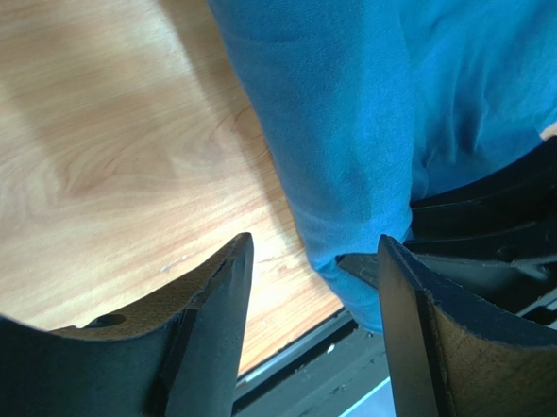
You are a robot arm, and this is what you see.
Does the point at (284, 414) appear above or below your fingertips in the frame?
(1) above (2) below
2

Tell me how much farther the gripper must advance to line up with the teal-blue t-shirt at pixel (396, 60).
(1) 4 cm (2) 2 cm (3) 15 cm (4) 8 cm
1

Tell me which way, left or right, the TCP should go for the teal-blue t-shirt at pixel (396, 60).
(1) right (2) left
1

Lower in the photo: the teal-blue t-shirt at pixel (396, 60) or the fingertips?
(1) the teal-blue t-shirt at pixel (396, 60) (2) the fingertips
2

